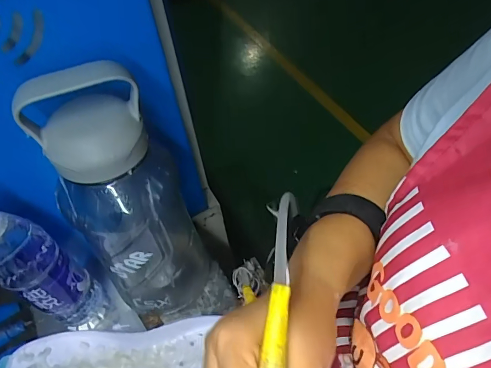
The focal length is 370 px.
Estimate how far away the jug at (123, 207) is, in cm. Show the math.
Edge pixels: (61, 69), (180, 318)
Physical size ~ 28.0 cm
Apparent size = sqrt((180 - 61)**2 + (318 - 69)**2) = 276 px
Distance from the camera = focal length * physical size / apparent size = 370 * 28.0 / 276 = 37.5 cm
